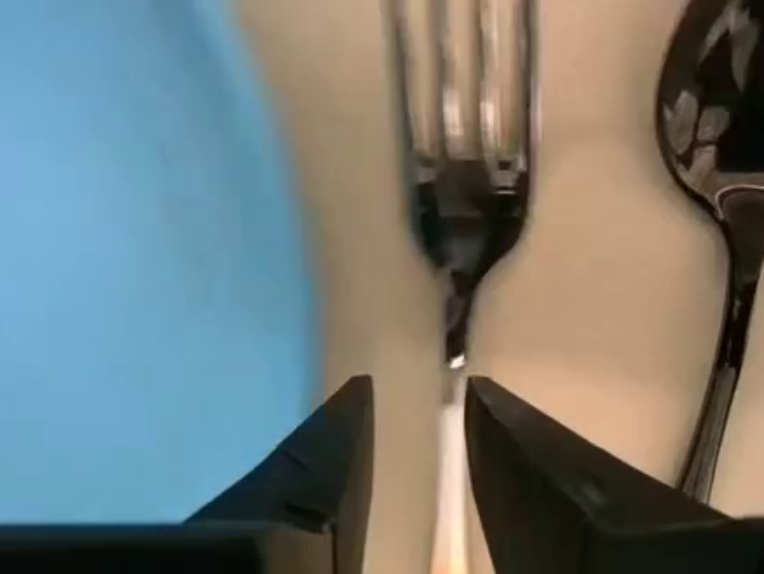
Up/down (gripper camera) from the gripper axis to the fork:
up
claw tip to the plate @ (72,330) distance:
3.6 inches
viewer distance to the fork:
4.2 inches
side shift to align with the fork:
0.3 inches right
